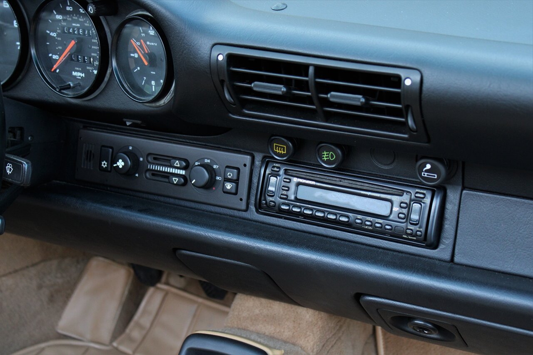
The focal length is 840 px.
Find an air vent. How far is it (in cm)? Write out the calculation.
Position in the image: (320, 93)
Edges: (213, 74), (419, 110)
Size in the image = √((419 - 213)² + (110 - 74)²) = 209 px
Real size ≈ 19.7 cm
Depth = focal length · real size / size in the image = 840 · 19.7 / 209 = 79.2 cm
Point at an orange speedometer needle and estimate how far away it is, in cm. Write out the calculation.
Position in the image: (64, 55)
Edges: (52, 70), (74, 40)
Size in the image = √((74 - 52)² + (70 - 40)²) = 37 px
Real size ≈ 4.1 cm
Depth = focal length · real size / size in the image = 840 · 4.1 / 37 = 93.1 cm
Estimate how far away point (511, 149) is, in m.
0.75
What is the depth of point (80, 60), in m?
0.92
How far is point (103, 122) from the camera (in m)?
0.97
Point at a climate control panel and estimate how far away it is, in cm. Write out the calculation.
Position in the image: (165, 167)
Edges: (77, 153), (248, 183)
Size in the image = √((248 - 77)² + (183 - 153)²) = 174 px
Real size ≈ 19.3 cm
Depth = focal length · real size / size in the image = 840 · 19.3 / 174 = 93.2 cm
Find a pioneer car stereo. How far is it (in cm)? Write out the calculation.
Position in the image: (352, 203)
Edges: (260, 186), (439, 219)
Size in the image = √((439 - 260)² + (219 - 186)²) = 182 px
Real size ≈ 18.4 cm
Depth = focal length · real size / size in the image = 840 · 18.4 / 182 = 84.9 cm
